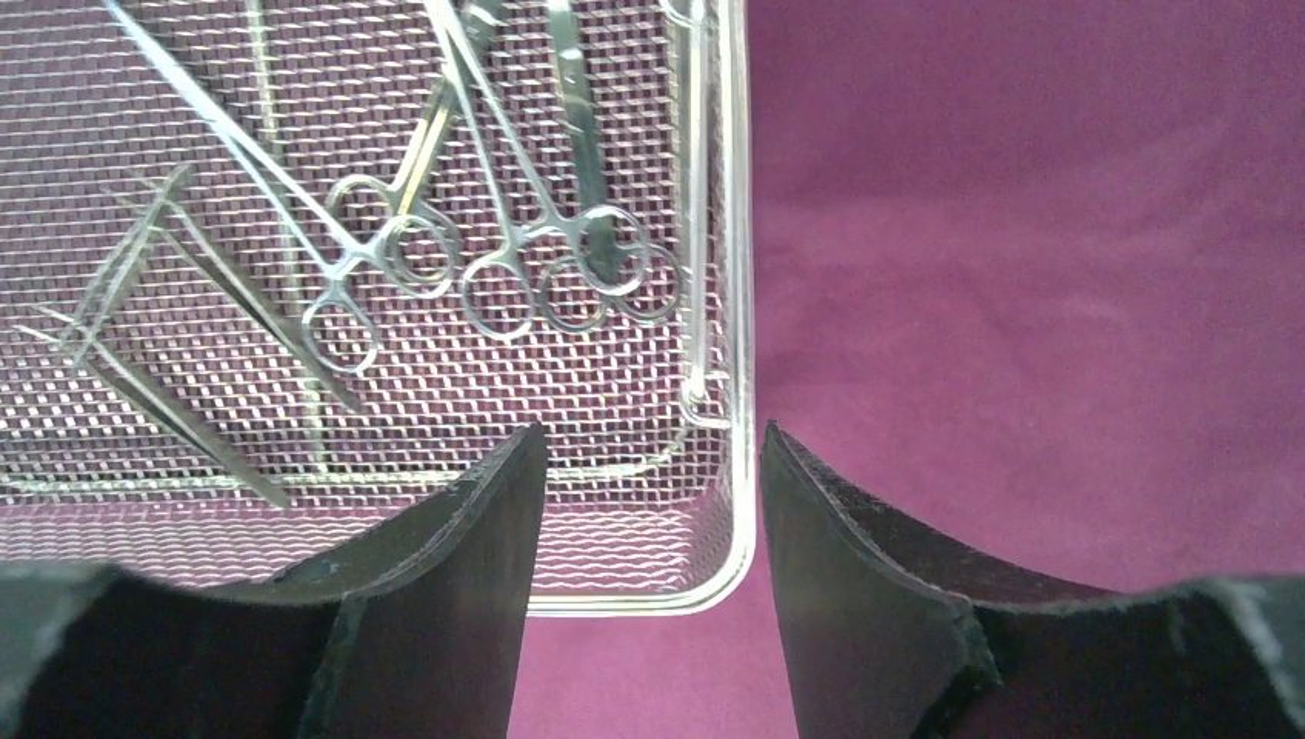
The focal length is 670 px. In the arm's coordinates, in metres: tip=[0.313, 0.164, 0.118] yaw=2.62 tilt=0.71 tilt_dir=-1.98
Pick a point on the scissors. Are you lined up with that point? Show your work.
Scissors: pixel (377, 253)
Where the gripper would land if lowered straight down: (677, 364)
Gap right in the picture ≈ -0.112 m
Gap up in the picture ≈ 0.041 m
Picture right, in the arm's axes = (cos(yaw), sin(yaw)) = (cos(2.62), sin(2.62)) = (-0.867, 0.498)
Picture up, in the arm's axes = (-sin(yaw), cos(yaw)) = (-0.498, -0.867)
Move = gap right × picture right + gap up × picture up = -0.112 × (-0.867, 0.498) + 0.041 × (-0.498, -0.867) = (0.077, -0.091) m
Target = tip + move = (0.313, 0.164) + (0.077, -0.091) = (0.390, 0.073) m
Length of the move = √(0.077² + (-0.091)²) = 0.119 m
Lined up (within 0.02 m)? 0.119 ≥ 0.02, so no
